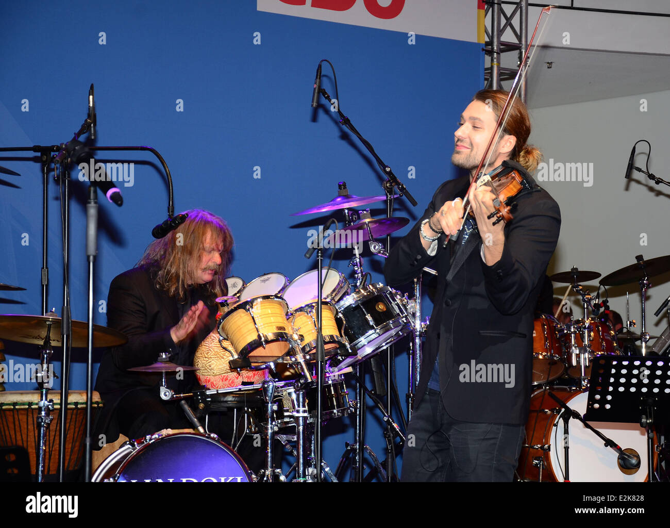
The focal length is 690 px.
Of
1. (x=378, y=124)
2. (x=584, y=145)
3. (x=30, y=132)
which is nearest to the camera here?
(x=30, y=132)

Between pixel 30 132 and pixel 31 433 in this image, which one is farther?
pixel 30 132

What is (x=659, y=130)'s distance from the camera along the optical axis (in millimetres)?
8328

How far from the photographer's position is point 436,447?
249 centimetres

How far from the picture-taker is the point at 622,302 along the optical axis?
8.47 meters

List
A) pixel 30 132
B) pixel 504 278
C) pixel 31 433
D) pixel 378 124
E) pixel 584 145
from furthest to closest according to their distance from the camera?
pixel 584 145, pixel 378 124, pixel 30 132, pixel 31 433, pixel 504 278

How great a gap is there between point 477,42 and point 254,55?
1.98 meters

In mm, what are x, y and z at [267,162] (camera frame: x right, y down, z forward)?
(-505, -754, 5164)

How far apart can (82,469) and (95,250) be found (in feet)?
2.51

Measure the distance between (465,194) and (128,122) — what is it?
9.40ft

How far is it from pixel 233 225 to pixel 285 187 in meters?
0.50

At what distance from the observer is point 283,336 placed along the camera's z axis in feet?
10.9

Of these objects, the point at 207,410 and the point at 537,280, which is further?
the point at 207,410

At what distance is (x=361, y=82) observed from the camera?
18.0 ft

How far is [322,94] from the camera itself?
4.75 meters

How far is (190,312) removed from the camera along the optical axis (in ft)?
11.9

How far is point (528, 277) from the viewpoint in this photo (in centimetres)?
235

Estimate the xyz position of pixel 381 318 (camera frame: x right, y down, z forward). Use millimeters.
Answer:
(254, 296, 3770)

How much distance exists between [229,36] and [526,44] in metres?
2.53

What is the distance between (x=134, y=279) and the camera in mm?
4113

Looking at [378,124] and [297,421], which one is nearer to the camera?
[297,421]

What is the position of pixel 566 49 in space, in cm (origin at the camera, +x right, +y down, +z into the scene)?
(237, -219, 710)

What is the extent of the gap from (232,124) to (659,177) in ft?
18.6
